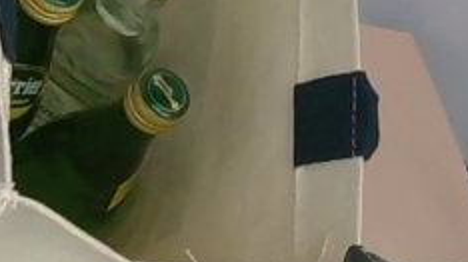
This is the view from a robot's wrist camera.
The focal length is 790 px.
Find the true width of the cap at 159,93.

2.9 centimeters.

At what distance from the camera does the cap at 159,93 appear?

34.7 centimeters.

